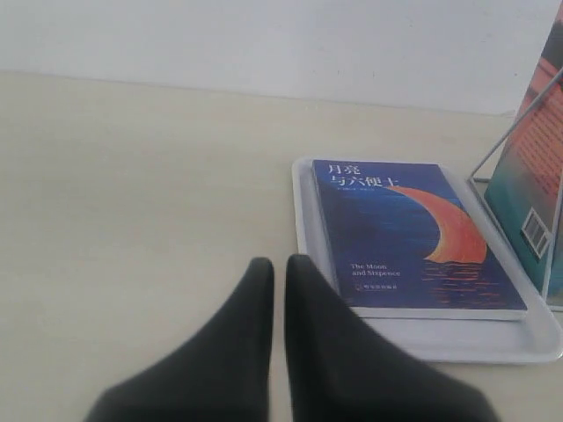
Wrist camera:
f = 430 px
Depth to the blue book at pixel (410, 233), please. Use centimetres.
40.4 centimetres.
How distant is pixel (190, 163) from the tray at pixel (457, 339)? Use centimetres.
Just about 32.4 centimetres.
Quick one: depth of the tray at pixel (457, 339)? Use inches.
It's roughly 12.7 inches from the lens.
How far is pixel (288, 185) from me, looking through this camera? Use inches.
Roughly 18.7 inches from the viewpoint.
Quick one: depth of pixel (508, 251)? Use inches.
Depth: 16.0 inches.
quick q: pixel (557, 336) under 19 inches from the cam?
yep
